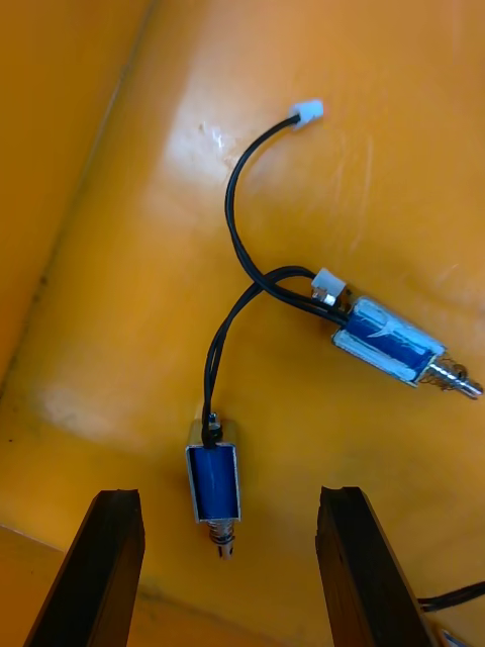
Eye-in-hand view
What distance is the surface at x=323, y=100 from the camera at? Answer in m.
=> Approximately 0.11 metres
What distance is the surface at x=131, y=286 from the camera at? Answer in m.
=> Approximately 0.12 metres
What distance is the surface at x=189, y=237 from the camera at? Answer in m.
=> Approximately 0.12 metres
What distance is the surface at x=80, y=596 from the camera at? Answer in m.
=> Approximately 0.07 metres
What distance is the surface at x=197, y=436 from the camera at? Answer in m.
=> Approximately 0.13 metres
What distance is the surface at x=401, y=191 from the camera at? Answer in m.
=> Approximately 0.11 metres
